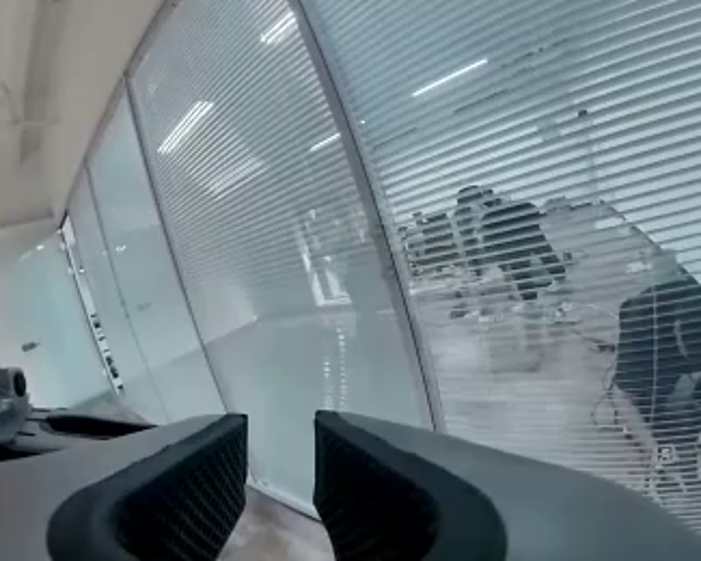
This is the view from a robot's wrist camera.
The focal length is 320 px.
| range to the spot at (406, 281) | 84.0 cm |
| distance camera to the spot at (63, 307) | 309.5 cm |
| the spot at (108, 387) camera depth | 341.9 cm |
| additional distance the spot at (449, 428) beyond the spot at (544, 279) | 22.8 cm |
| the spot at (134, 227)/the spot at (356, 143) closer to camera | The spot at (356, 143) |
